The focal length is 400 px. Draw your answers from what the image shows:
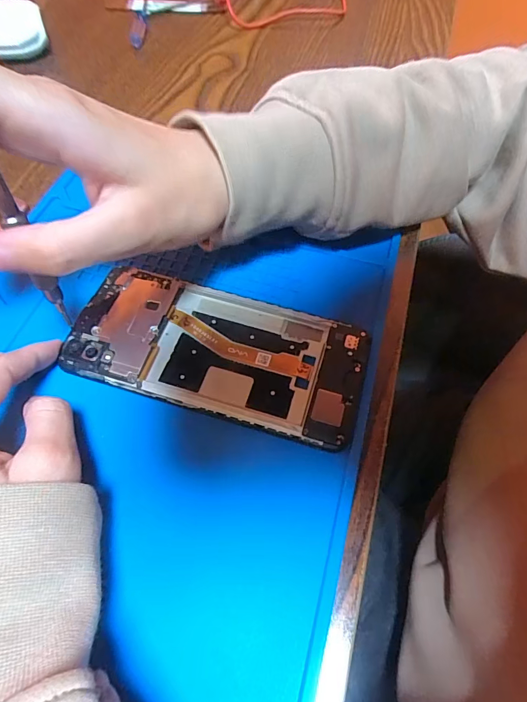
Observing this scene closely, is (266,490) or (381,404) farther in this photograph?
(381,404)

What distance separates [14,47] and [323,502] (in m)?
0.432

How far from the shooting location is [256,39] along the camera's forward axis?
389 mm

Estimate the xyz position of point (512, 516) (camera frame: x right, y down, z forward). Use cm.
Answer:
(17.7, 11.9, 27.8)

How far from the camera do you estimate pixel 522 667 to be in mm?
219

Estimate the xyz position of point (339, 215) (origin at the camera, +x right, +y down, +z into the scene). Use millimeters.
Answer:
(42, -73, 222)

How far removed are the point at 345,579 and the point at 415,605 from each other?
186mm

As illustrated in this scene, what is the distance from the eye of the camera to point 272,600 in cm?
15.5

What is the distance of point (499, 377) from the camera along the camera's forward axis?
30.5 cm

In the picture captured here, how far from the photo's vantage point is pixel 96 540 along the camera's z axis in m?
0.140

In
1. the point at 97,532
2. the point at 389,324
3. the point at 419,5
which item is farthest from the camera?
the point at 419,5

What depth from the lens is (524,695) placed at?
0.207 m

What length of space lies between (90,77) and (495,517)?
0.484 m

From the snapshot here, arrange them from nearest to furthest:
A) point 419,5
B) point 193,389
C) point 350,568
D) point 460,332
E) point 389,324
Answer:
point 350,568
point 193,389
point 389,324
point 419,5
point 460,332

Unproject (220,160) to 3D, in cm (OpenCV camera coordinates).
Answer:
(-1.9, -8.4, 18.3)

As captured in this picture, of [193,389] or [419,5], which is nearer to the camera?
[193,389]

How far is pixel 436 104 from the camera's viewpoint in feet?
0.762

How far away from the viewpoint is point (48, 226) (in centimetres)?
14.5

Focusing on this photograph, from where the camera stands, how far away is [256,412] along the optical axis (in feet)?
0.624

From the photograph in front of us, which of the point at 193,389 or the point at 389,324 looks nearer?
the point at 193,389

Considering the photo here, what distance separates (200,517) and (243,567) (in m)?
0.027

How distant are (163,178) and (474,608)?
332 mm

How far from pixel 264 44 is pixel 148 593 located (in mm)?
451
